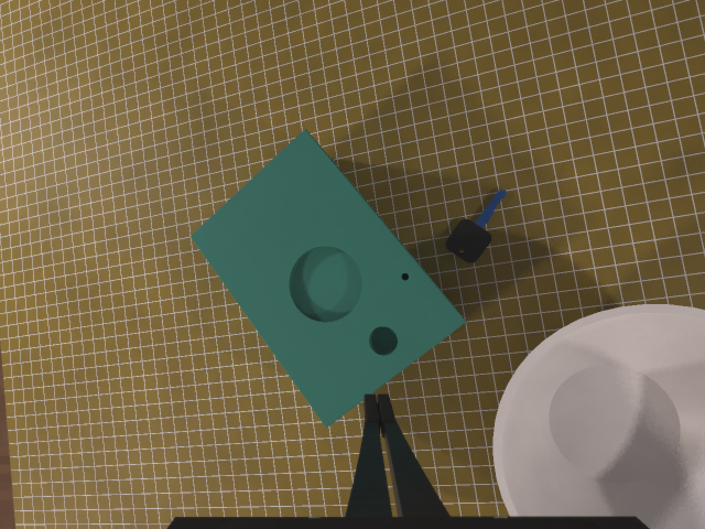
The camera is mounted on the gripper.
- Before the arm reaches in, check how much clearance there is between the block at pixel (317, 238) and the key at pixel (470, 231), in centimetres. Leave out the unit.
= 2.2
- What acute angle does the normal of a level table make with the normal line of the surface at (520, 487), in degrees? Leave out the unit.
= 59
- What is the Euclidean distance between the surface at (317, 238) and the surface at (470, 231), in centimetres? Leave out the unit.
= 10.8
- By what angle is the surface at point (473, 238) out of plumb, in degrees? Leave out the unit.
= 90
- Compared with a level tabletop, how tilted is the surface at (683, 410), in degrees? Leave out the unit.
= 42
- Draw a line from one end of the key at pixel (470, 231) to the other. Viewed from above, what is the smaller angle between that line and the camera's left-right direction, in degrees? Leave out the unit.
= 54
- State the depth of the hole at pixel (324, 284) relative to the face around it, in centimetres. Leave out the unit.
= 0.5
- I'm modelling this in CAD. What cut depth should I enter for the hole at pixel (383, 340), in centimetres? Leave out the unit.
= 0.8
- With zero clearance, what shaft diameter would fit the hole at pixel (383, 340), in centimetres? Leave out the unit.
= 1.7
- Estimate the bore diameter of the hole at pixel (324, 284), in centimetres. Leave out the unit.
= 4.6
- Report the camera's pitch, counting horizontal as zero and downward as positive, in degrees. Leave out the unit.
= 77
